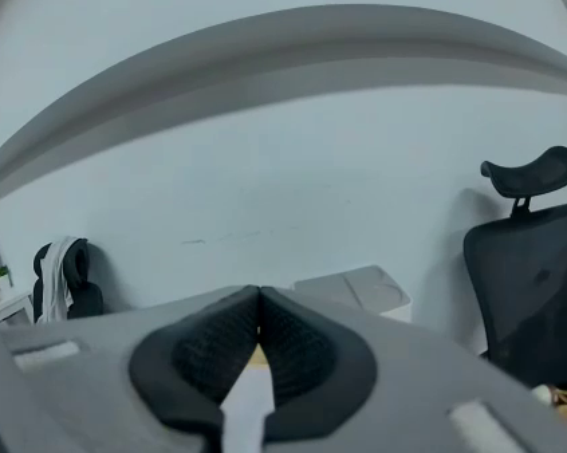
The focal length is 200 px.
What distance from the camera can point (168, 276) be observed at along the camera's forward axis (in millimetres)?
612

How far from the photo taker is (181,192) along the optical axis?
1.769 ft

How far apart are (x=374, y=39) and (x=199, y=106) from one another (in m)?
0.579

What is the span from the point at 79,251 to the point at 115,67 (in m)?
0.639

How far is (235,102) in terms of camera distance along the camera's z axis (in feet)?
1.570

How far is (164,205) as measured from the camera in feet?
1.800

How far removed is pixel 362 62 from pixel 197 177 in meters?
0.600

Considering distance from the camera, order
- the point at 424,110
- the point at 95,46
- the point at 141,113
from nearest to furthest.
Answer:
the point at 95,46, the point at 141,113, the point at 424,110

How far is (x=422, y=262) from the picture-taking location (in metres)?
0.630

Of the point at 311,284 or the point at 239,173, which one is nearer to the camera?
the point at 239,173

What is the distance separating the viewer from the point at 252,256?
1.956 feet

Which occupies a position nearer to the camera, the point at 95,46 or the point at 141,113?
the point at 95,46

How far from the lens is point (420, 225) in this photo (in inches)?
23.49

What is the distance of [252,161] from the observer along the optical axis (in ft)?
1.721

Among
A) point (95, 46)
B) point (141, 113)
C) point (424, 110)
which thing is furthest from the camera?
point (424, 110)

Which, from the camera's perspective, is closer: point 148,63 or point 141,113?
point 148,63

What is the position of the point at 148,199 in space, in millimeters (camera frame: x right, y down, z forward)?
(-417, -72, 541)

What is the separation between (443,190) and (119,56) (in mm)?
1000

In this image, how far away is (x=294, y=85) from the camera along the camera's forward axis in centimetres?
47.3

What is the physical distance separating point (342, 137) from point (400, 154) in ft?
0.613

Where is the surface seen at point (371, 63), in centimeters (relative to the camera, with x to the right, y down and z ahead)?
(28.1, -46.6, 46.3)

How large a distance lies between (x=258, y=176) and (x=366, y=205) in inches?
12.66

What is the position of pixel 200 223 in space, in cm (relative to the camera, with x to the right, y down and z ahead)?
(-24.2, -0.5, 56.5)
